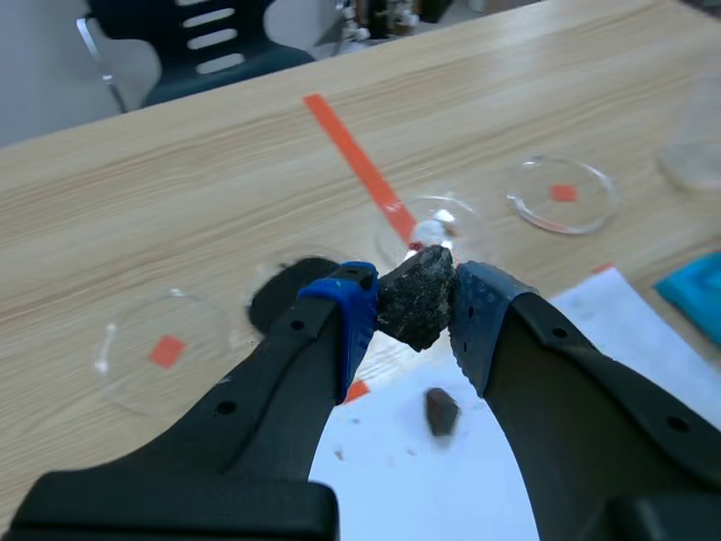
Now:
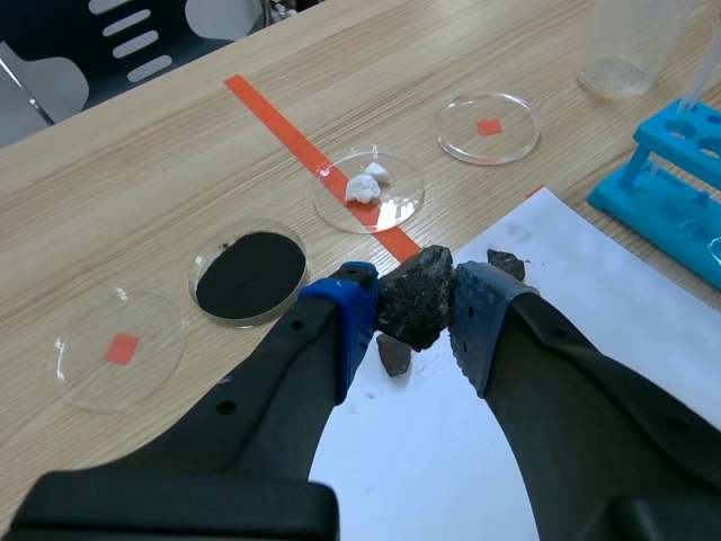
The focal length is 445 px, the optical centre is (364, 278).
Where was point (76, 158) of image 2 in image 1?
[149, 148]
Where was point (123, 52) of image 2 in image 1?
[198, 44]
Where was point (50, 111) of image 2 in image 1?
[121, 89]
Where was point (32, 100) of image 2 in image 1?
[107, 76]
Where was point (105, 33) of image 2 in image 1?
[185, 24]
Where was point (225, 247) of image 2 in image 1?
[284, 267]
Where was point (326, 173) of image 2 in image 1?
[393, 209]
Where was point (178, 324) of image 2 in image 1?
[226, 336]
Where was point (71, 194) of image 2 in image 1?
[139, 183]
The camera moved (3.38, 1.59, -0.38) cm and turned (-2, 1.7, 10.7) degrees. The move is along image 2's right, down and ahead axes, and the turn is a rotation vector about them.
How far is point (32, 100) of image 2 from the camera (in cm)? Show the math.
Match in image 1: (107, 76)
Lens distortion: small
Without the rotation = (107, 76) rotated by (2, -1.7, -10.7) degrees = (49, 108)
Shift in x = 49 − 32 = 17 px
Pixels from centre = 49 − 364 = -315 px
Depth = (focal length × move right − pixels from centre × move ahead) ÷ shift = (445 × 3.38 − (-315) × (-0.38)) ÷ 17 = (1504.1 − 119.7) ÷ 17 = 1384.4 ÷ 17 = 81.4 cm
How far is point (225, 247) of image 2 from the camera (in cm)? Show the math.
Match in image 1: (284, 267)
Lens distortion: small
Without the rotation = (284, 267) rotated by (2, -1.7, -10.7) degrees = (268, 268)
Shift in x = 268 − 225 = 43 px
Pixels from centre = 268 − 364 = -96 px
Depth = (focal length × move right − pixels from centre × move ahead) ÷ shift = (445 × 3.38 − (-96) × (-0.38)) ÷ 43 = (1504.1 − 36.48) ÷ 43 = 1467.62 ÷ 43 = 34.1 cm
